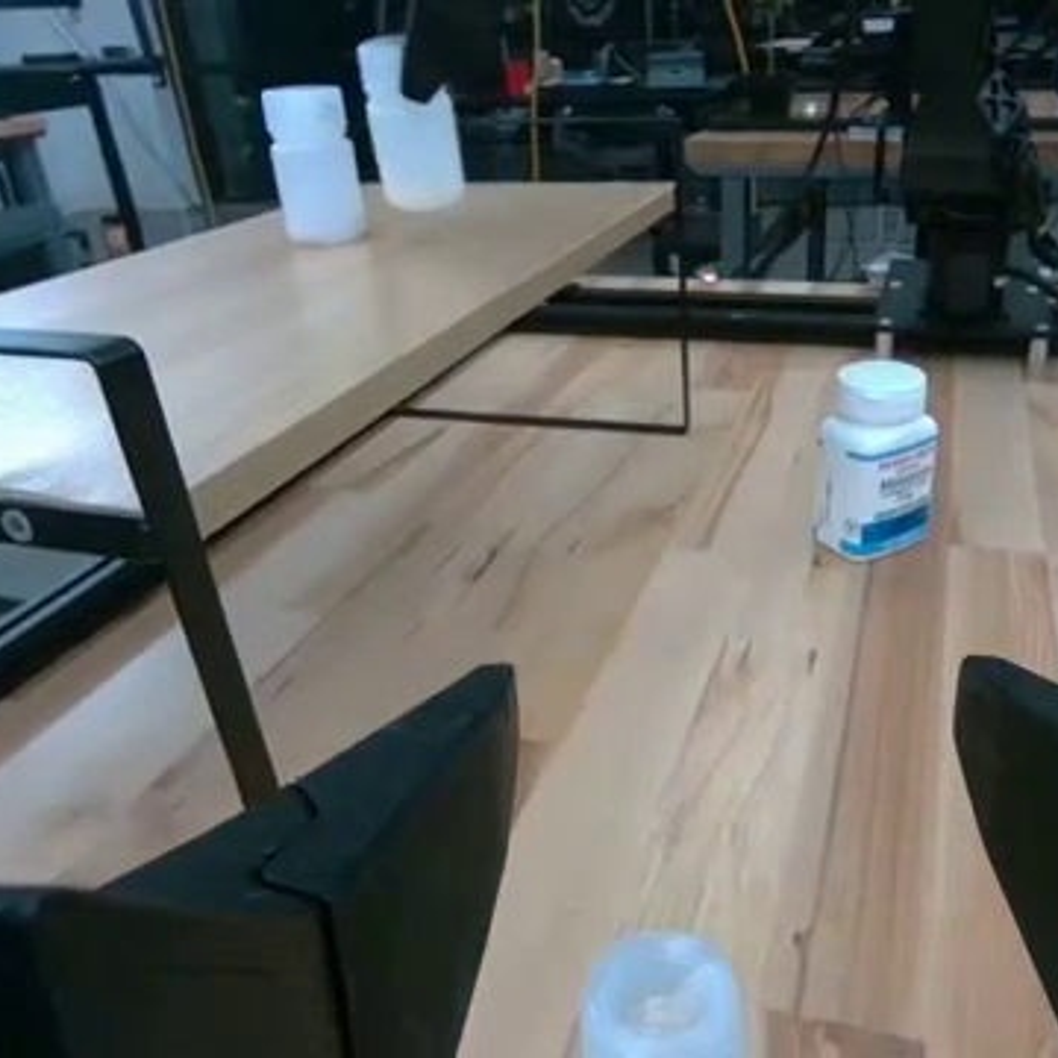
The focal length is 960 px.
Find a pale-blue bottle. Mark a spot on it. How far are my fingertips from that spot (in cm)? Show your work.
Where the fingertips would meet: at (735, 705), depth ≈ 11.0 cm
Pale-blue bottle: at (662, 1000), depth ≈ 18.6 cm
Forward = object depth - fingertip depth = 18.6 - 11.0 = 7.6 cm
Right of the fingertips ≈ -0.7 cm
Down from the fingertips ≈ 7.2 cm
Distance = sqrt(forward^2 + right^2 + down^2) = sqrt(7.6^2 + (-0.7)^2 + 7.2^2) = 10.5 cm
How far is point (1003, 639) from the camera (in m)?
0.386
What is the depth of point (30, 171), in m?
3.167
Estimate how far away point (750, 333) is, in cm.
74.7
